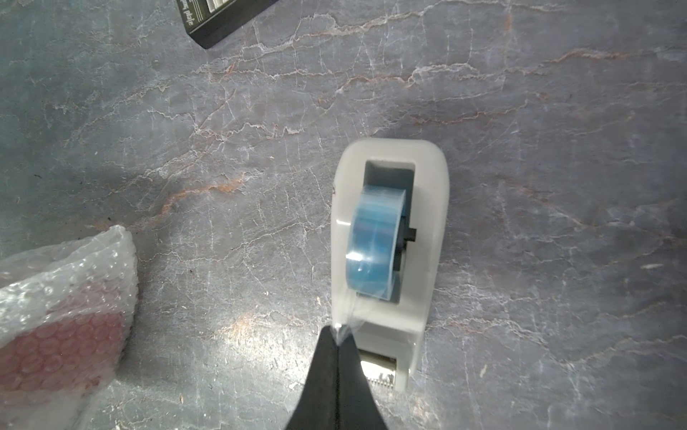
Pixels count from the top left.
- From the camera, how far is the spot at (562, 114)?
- 138mm or so.
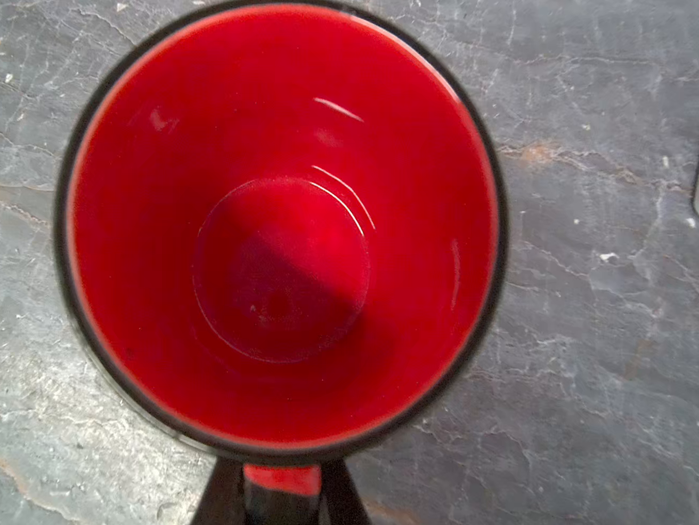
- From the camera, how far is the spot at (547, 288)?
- 187mm or so.
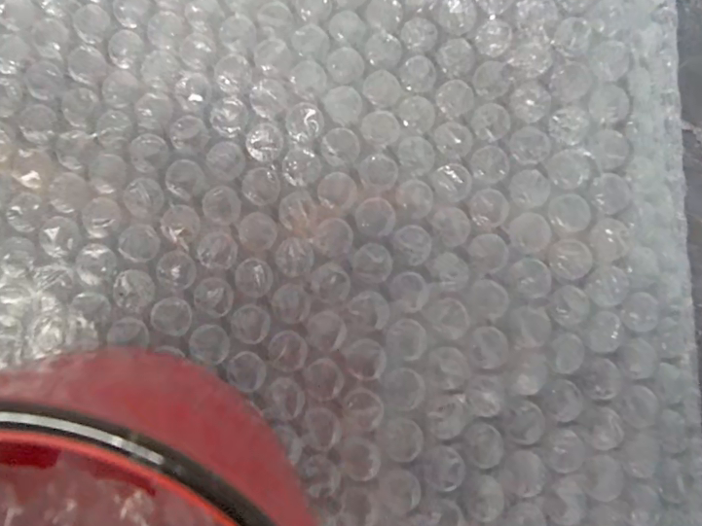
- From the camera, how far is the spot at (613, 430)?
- 173mm or so.
